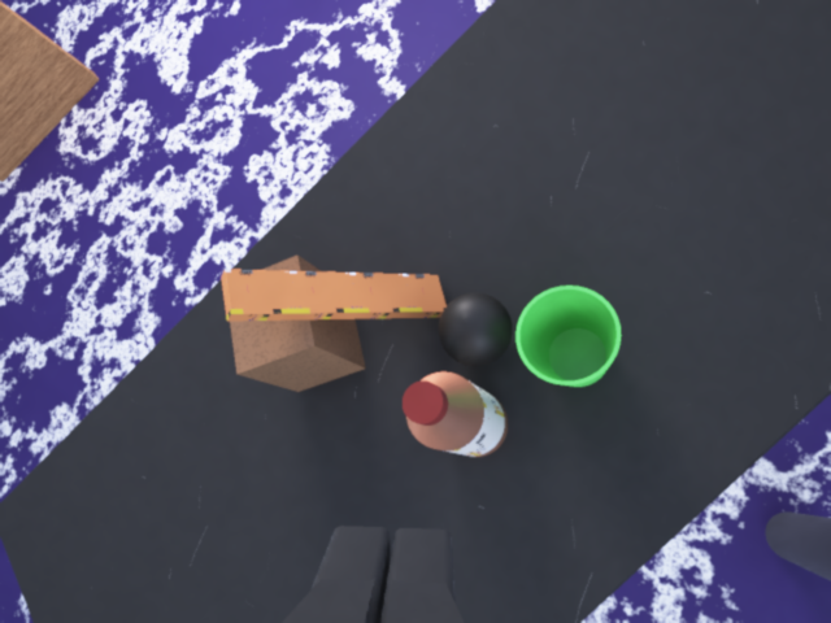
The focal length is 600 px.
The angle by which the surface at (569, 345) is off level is 0 deg.
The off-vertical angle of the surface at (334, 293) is 40 deg.
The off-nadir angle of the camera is 26 deg.
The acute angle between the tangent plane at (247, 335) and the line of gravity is 90 deg.
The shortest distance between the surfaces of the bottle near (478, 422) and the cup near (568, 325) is 4.2 centimetres.
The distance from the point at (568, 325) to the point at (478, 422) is 14.2 centimetres.
